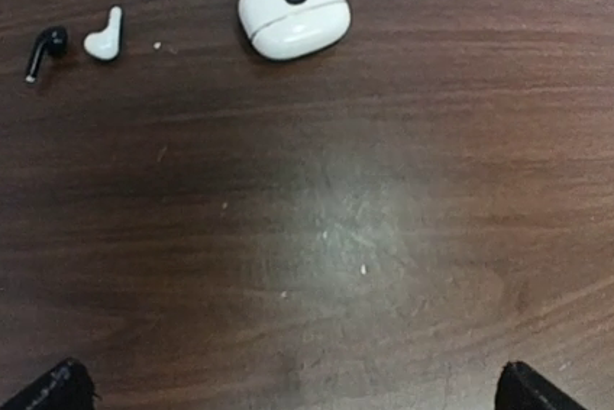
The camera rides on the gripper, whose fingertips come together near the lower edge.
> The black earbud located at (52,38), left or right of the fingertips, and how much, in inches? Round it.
Just about 5 inches to the left.
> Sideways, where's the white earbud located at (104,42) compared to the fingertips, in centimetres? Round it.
It comes to 10 centimetres to the left.
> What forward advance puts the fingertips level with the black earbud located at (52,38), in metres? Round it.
0.16 metres or so.
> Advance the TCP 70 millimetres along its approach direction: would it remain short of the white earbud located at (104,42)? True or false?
True.
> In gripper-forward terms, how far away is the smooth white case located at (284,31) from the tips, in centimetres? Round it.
Roughly 17 centimetres.
